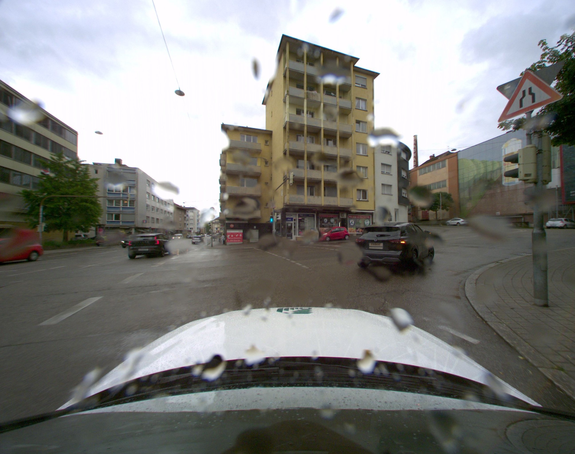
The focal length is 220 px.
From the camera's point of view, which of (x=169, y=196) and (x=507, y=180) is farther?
(x=169, y=196)

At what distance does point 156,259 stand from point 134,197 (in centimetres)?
4083

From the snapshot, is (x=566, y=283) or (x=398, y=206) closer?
(x=566, y=283)

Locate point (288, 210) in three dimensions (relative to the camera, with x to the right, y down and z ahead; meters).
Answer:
(-0.32, -1.69, 24.71)

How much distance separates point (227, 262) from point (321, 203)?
16.4 metres

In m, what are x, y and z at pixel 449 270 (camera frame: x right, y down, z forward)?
(5.06, 1.42, 6.90)

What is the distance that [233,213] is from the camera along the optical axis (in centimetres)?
2727

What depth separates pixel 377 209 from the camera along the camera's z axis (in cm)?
2862

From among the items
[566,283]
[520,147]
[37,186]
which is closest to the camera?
[520,147]

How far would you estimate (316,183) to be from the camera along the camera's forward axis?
25463 mm

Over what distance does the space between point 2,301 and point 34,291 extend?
32.4 inches

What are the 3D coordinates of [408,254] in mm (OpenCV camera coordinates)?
(3351, 807, 6192)

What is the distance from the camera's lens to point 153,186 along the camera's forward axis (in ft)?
182

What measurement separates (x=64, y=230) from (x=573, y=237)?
50387 millimetres

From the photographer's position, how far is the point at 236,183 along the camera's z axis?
28.7 m

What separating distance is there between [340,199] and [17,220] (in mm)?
40236

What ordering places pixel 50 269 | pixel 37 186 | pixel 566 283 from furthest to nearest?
1. pixel 37 186
2. pixel 50 269
3. pixel 566 283

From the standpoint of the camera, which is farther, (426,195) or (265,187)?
(426,195)

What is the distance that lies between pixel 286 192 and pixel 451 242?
1571cm

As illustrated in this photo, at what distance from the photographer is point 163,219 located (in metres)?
64.1

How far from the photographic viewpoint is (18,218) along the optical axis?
27083 mm

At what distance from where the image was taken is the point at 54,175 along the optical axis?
28488mm

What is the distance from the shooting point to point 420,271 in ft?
22.5
